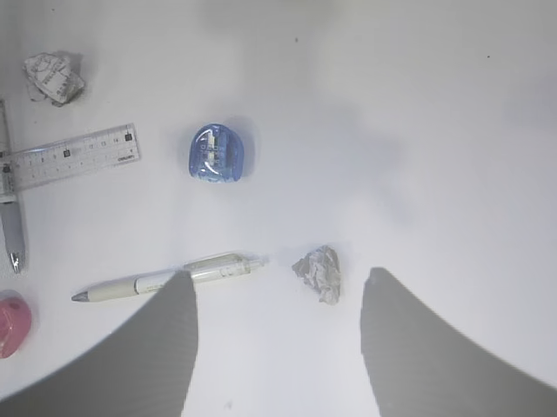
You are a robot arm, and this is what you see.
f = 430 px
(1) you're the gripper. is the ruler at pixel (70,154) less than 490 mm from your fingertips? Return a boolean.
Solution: true
